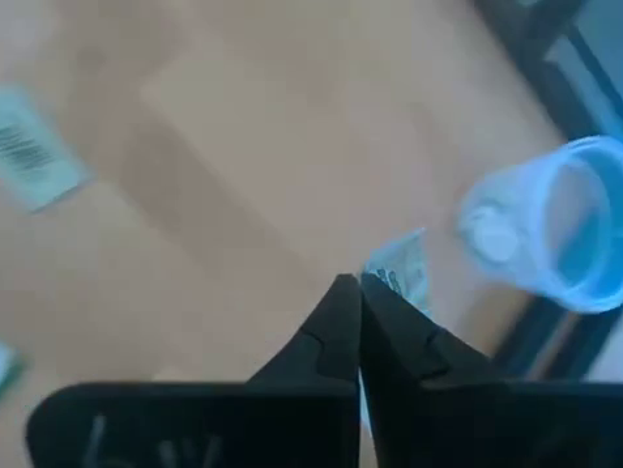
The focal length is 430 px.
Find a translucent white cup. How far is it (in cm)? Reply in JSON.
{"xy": [558, 213], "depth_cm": 35.3}
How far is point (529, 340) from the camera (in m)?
0.331
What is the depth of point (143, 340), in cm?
24.1
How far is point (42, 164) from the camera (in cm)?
22.4
